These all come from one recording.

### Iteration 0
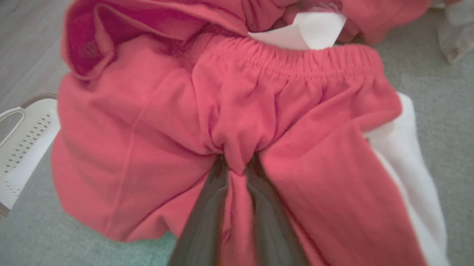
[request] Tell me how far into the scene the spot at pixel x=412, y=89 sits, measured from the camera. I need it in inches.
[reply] 4 inches.
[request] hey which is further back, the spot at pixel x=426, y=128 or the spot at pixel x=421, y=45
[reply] The spot at pixel x=421, y=45.

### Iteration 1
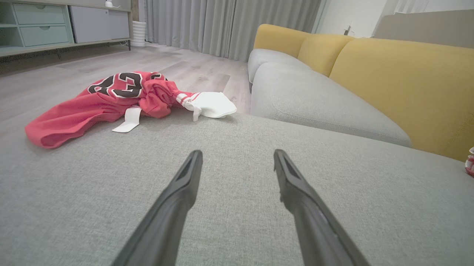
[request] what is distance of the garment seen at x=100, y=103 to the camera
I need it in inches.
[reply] 11 inches.
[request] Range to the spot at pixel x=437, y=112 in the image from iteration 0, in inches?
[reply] 4 inches.

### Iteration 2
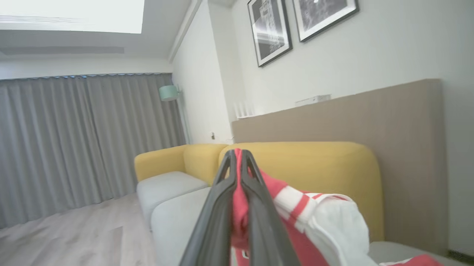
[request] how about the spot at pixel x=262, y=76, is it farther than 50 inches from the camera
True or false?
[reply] True.
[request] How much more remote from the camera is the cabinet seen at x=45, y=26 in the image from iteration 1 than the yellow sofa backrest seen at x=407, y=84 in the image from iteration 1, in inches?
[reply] 22 inches.
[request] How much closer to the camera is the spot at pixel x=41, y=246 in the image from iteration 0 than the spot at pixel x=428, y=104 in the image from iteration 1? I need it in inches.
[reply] 22 inches.
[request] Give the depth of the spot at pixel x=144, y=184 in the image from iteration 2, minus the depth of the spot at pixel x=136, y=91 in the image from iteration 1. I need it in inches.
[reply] 70 inches.
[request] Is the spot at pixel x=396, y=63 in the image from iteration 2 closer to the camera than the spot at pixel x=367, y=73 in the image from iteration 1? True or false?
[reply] True.
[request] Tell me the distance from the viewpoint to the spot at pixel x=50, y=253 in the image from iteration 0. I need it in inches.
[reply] 4 inches.
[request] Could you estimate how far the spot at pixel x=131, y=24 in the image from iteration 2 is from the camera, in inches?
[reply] 90 inches.
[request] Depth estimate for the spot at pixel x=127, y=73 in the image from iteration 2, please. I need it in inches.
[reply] 123 inches.
